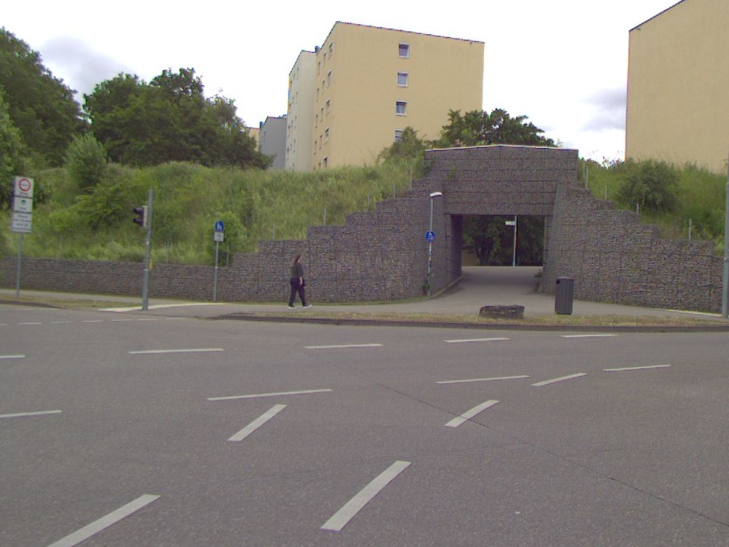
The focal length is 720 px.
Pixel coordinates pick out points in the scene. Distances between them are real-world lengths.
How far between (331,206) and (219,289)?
21.1ft

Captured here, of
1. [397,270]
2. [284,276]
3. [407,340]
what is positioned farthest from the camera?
[397,270]

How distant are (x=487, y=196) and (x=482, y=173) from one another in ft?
3.56

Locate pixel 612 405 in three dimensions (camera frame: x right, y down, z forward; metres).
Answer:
(2.63, 1.34, 7.58)

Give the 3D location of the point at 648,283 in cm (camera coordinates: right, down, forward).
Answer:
(980, 32, 2470)

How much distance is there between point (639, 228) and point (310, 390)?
65.7ft

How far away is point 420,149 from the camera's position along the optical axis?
1322 inches

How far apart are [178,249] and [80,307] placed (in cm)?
1114

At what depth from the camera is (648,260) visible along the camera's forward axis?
81.3ft

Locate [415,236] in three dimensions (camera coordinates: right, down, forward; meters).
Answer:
(2.10, -1.45, 29.12)

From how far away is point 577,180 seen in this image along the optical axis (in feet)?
99.7

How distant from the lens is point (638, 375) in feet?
30.9

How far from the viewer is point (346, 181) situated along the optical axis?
3247 cm

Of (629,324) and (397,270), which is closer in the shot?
(629,324)

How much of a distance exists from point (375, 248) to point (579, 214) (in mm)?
7986

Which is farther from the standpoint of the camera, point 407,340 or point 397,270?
point 397,270

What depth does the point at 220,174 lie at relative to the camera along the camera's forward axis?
1470 inches

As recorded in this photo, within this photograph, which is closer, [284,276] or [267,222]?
[284,276]

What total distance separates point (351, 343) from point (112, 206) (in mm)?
26178

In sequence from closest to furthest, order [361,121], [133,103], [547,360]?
[547,360] → [133,103] → [361,121]

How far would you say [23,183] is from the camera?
22739 millimetres

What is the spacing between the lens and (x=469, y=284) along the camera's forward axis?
98.3ft

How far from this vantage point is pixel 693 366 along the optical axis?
10.5 m
